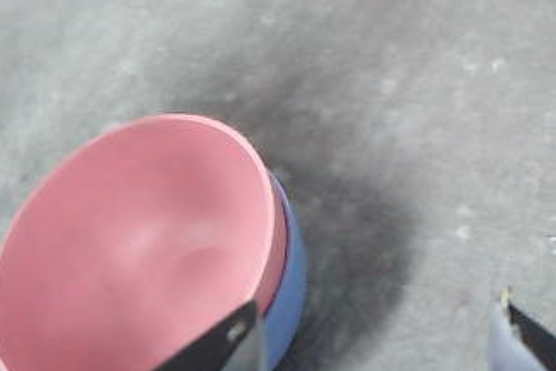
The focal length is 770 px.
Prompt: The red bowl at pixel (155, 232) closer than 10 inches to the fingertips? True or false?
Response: False.

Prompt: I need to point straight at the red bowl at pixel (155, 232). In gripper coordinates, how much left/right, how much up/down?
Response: Left 4.9 inches; down 4.6 inches.

